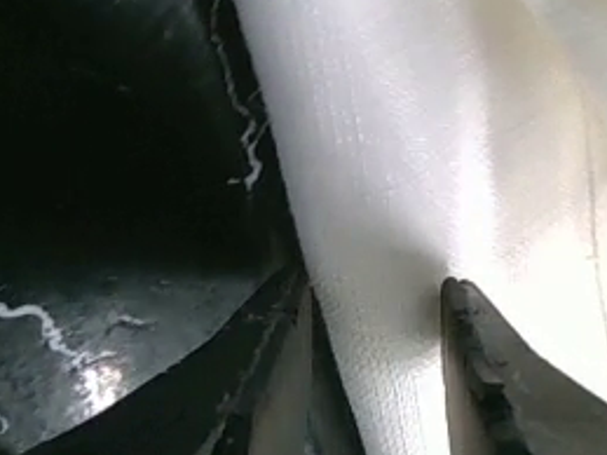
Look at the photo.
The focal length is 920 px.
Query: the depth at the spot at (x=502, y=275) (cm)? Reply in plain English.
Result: The spot at (x=502, y=275) is at a depth of 16.2 centimeters.
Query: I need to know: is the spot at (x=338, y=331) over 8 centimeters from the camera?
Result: yes
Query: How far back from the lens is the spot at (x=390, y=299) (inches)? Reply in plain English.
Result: The spot at (x=390, y=299) is at a depth of 5.9 inches.
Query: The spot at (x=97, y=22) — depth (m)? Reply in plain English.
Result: Looking through the camera, the spot at (x=97, y=22) is about 0.123 meters away.
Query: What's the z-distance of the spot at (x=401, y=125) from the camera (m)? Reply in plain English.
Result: The estimated depth of the spot at (x=401, y=125) from the camera is 0.137 meters.
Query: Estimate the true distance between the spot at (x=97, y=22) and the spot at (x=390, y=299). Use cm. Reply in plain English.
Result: Measured in 3D, the distance from the spot at (x=97, y=22) to the spot at (x=390, y=299) is 6.2 centimeters.
